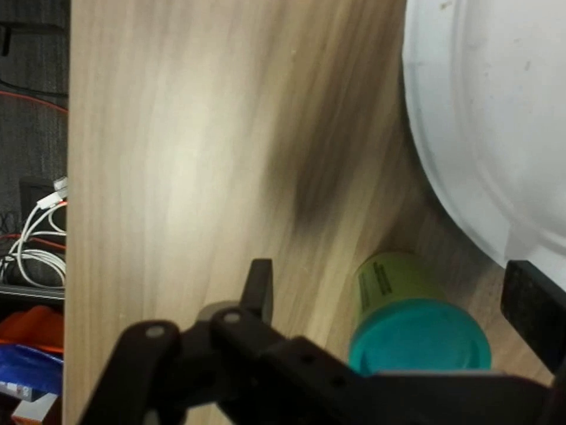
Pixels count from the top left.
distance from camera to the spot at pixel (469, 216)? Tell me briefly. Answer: Estimated at 16.4 centimeters.
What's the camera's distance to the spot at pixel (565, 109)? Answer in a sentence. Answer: I'd say 16.5 centimeters.
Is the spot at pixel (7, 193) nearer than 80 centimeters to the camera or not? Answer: no
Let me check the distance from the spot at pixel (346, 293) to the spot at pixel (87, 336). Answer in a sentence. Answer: It comes to 13.3 centimeters.
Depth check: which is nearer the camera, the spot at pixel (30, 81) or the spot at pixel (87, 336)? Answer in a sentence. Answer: The spot at pixel (87, 336) is nearer.
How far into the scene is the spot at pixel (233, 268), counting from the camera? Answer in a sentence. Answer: I'd say 20.4 centimeters.
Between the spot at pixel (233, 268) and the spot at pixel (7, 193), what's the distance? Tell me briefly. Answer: Somewhere around 145.3 centimeters.
